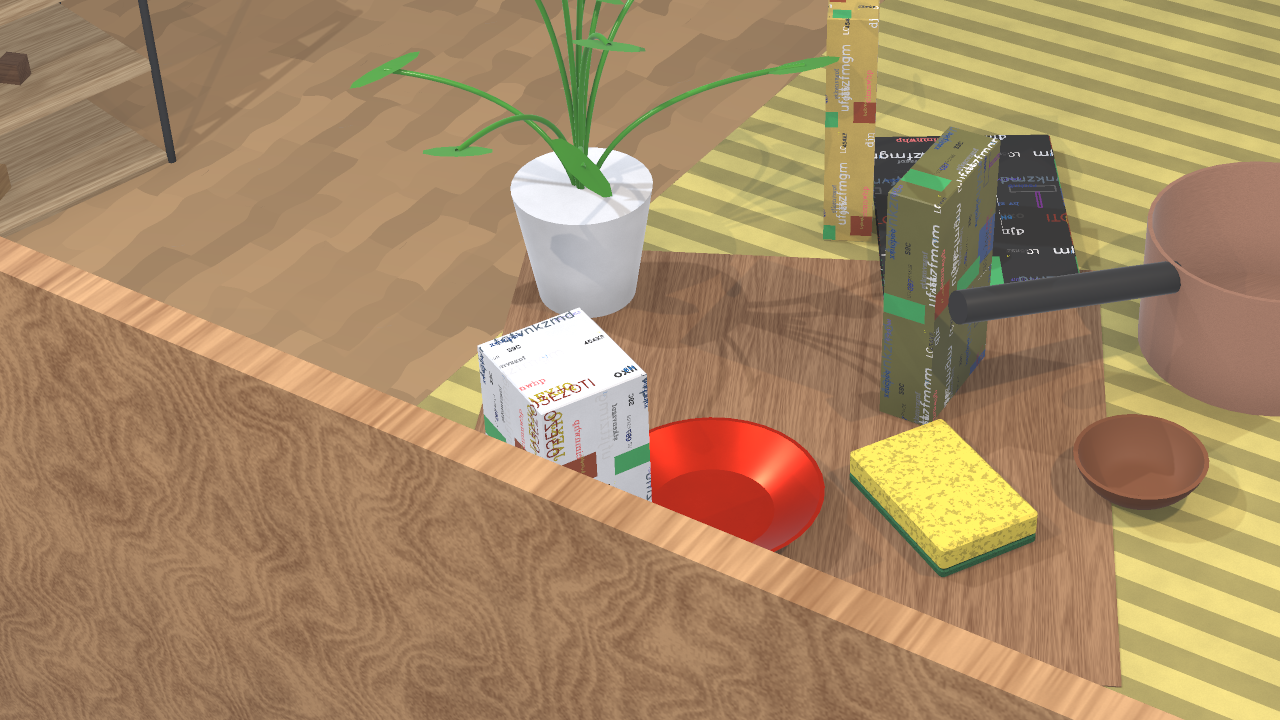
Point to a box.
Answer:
(934, 267)

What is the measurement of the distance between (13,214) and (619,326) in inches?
60.80

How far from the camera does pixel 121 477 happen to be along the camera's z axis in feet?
3.514

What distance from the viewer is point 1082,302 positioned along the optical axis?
1.483m

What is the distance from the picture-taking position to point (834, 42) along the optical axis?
1.615 m

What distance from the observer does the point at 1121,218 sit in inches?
68.04

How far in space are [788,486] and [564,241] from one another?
0.820ft

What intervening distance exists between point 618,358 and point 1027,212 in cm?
53.9

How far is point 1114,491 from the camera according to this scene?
1.438m

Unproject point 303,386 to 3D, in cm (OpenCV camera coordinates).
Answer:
(-14.1, 1.1, 96.0)

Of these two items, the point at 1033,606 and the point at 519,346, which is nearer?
the point at 519,346

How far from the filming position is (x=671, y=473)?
1.499m

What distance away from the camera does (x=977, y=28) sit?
77.34 inches

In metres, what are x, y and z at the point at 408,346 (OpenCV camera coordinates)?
(-0.274, -0.016, 2.715)

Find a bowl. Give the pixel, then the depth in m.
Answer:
(1140,460), 1.496 m

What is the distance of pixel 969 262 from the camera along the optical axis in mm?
1508

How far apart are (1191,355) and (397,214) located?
5.152 ft

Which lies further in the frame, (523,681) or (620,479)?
(620,479)

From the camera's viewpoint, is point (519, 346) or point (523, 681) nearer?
point (523, 681)
